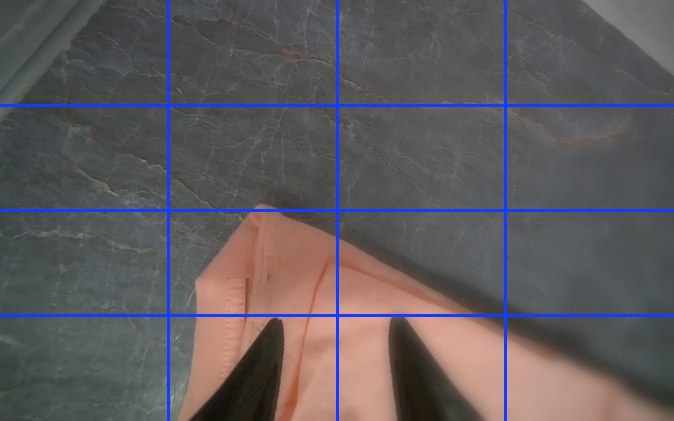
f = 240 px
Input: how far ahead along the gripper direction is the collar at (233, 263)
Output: About 3.7 centimeters
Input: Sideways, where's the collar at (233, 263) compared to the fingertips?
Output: Left 5.3 centimeters
